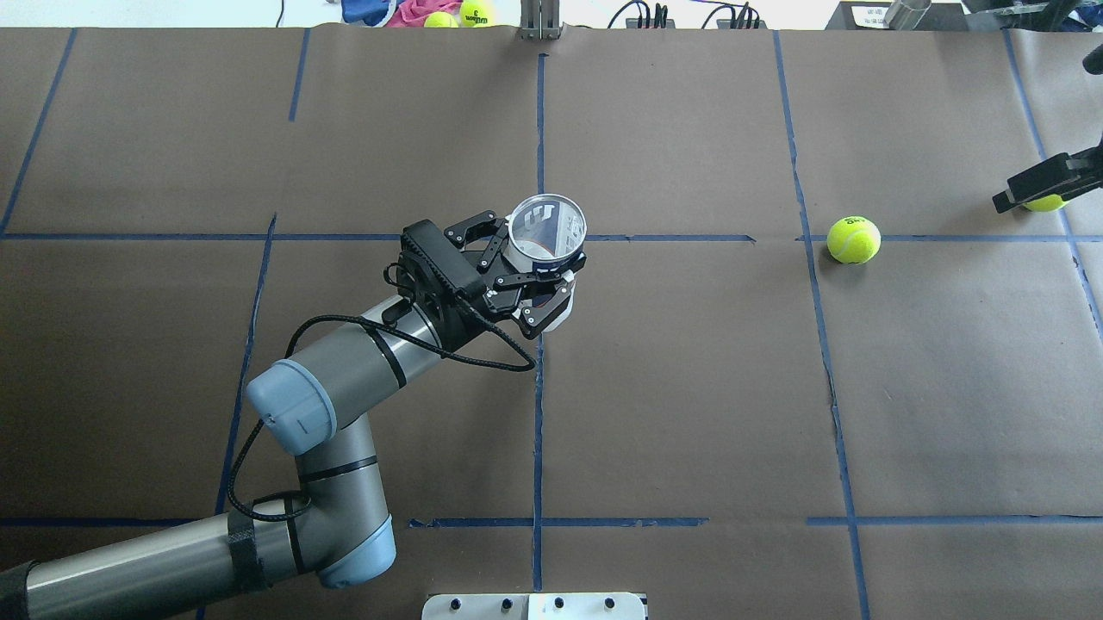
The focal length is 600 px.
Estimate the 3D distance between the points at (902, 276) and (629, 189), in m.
0.421
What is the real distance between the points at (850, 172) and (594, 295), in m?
0.457
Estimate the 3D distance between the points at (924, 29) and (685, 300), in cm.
68.3
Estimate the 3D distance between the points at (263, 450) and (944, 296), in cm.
96.2
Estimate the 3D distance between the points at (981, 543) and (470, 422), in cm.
66.3
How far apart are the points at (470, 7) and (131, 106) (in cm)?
59.5
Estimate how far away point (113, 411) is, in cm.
79.7
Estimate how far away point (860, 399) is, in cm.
81.7
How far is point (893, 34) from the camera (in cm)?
104.1
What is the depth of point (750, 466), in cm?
78.7
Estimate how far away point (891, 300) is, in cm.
86.2
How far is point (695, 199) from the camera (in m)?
0.928
